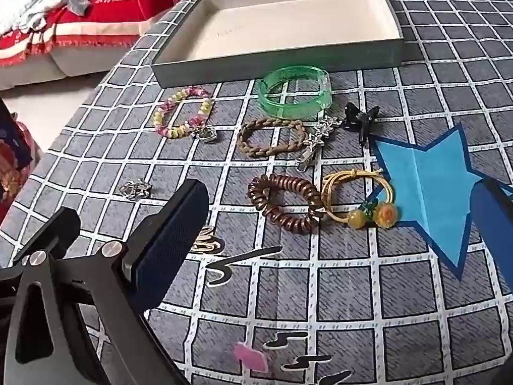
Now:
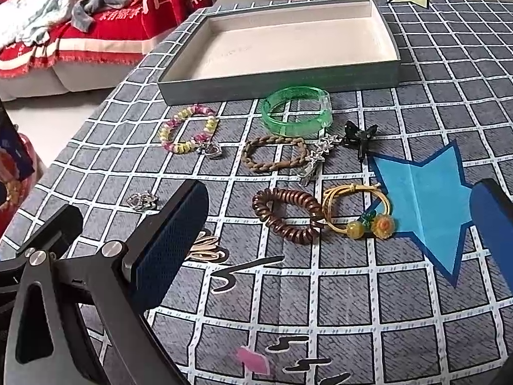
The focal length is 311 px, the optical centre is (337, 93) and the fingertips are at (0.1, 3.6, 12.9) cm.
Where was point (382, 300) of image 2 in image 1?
[384, 294]
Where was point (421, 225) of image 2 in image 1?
[425, 213]
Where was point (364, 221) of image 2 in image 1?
[365, 210]
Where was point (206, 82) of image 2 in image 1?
[201, 63]
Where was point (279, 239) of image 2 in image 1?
[276, 229]
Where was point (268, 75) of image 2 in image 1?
[264, 54]
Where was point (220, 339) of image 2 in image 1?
[217, 335]
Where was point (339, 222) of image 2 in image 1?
[339, 210]
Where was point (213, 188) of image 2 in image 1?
[207, 175]
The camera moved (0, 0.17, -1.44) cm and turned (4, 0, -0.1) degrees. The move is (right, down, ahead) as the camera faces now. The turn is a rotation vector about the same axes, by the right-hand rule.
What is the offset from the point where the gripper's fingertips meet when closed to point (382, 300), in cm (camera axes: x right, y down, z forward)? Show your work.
Match in image 1: (384, 294)
Lens distortion: too large to triangulate
Estimated depth ≈ 16.7 cm
Right of the camera ≈ 2.9 cm
Down from the camera ≈ 13.4 cm
From the fingertips = (right, down, depth) - fingertips = (2.9, 13.4, 16.7) - (0.1, 3.6, 12.9) = (2.8, 9.8, 3.8) cm
Would the fingertips close on that exact spot? no
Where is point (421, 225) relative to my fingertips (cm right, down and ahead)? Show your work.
Match in image 1: (425, 213)
Lens distortion: too large to triangulate
Estimated depth ≈ 21.3 cm
Right of the camera ≈ 6.3 cm
Down from the camera ≈ 9.9 cm
From the fingertips = (right, down, depth) - fingertips = (6.3, 9.9, 21.3) - (0.1, 3.6, 12.9) = (6.2, 6.3, 8.4) cm
Would the fingertips close on that exact spot? no
